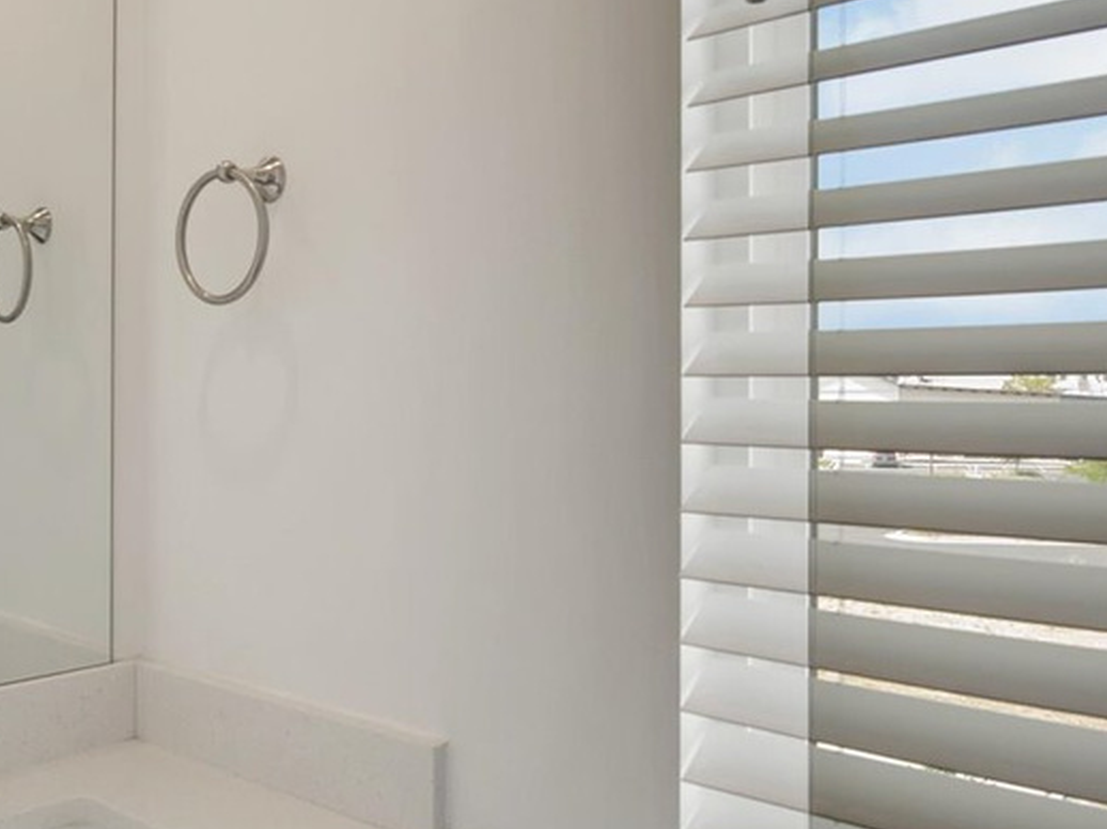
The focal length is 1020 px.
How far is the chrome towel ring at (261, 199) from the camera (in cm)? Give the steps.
Edges: (240, 164), (204, 305)
Actual span ~ 18.6 cm
Span in pixels = sqrt((240 - 204)**2 + (305 - 164)**2) = 146 px
Distance from the camera = focal length * actual span / span in pixels = 1020 * 18.6 / 146 = 129.9 cm
